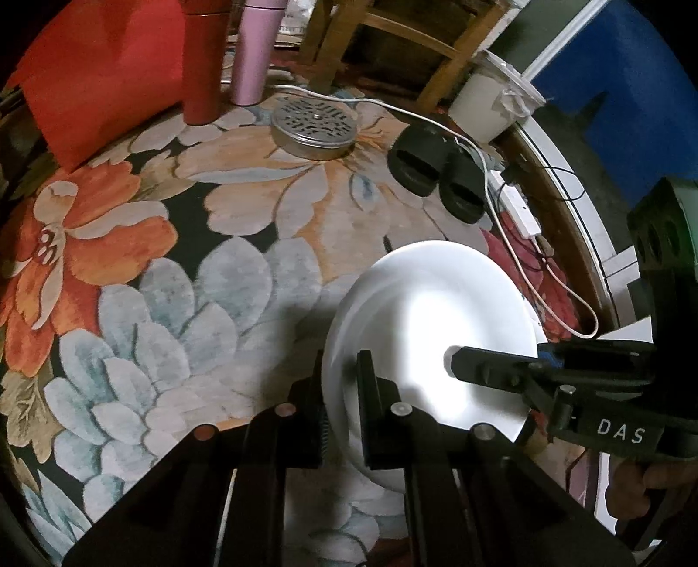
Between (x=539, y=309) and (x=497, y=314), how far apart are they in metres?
0.44

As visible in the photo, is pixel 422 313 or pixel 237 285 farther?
pixel 237 285

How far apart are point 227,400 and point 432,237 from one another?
0.35 m

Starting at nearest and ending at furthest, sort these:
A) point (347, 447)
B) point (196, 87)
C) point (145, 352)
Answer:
point (347, 447), point (145, 352), point (196, 87)

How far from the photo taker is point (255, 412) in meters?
0.22

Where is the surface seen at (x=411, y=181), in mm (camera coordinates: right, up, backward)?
(99, 172, -391)

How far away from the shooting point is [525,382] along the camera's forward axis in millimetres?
96

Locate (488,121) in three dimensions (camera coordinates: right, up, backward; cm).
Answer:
(38.5, 46.4, -55.4)

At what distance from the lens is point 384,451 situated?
6.6cm

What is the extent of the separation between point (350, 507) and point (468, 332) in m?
0.22

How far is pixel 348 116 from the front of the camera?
0.38m

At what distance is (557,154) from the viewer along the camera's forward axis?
524mm

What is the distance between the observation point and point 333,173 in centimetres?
36.3

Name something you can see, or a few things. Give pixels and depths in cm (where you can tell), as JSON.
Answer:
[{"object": "round perforated metal tin", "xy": [314, 124], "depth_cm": 34.2}, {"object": "red flask", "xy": [202, 65]}, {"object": "white power strip", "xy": [516, 204], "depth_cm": 50.5}, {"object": "carpet", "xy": [183, 244], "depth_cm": 25.2}, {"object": "white bucket", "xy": [488, 104], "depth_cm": 50.9}, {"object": "white cable", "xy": [392, 107]}]

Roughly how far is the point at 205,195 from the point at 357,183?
212mm

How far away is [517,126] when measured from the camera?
611 mm

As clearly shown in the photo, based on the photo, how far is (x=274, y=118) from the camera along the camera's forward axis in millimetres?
322

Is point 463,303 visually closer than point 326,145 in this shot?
Yes
